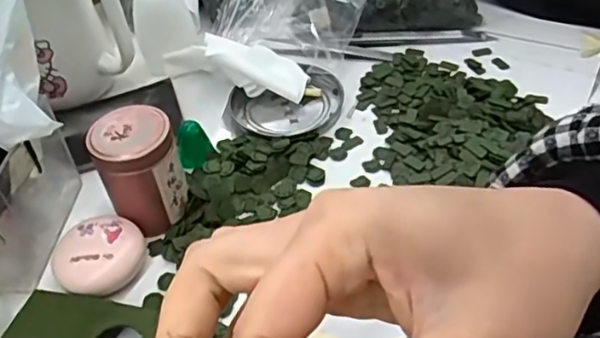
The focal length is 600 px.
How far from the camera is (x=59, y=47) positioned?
408mm

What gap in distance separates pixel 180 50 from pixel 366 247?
0.325 meters

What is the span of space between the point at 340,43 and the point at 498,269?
0.325m

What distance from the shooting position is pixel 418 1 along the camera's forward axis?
0.459m

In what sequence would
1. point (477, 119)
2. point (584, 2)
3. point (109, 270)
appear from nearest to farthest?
point (109, 270)
point (477, 119)
point (584, 2)

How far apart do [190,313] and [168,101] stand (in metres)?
0.279

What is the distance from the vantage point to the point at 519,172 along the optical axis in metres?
0.224

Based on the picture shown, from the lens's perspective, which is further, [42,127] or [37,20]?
[37,20]

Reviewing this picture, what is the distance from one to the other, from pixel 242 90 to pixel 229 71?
17 millimetres

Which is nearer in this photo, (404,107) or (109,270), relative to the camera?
(109,270)

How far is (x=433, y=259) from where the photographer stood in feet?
0.529

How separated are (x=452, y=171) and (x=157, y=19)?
0.241 meters

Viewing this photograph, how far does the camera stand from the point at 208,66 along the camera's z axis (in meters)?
0.450

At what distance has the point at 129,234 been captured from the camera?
0.332m

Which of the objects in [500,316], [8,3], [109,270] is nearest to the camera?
[500,316]

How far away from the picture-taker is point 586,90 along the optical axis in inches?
16.50

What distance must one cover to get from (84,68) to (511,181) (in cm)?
31.5

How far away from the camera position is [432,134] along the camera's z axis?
1.257 feet

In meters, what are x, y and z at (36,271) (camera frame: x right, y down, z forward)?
(-0.150, 0.059, 0.344)

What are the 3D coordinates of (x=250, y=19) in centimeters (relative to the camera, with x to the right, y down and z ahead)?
(-4.0, -12.2, 49.1)

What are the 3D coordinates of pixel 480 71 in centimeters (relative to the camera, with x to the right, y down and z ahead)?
(13.2, -7.2, 44.3)

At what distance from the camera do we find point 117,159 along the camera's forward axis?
0.313 metres
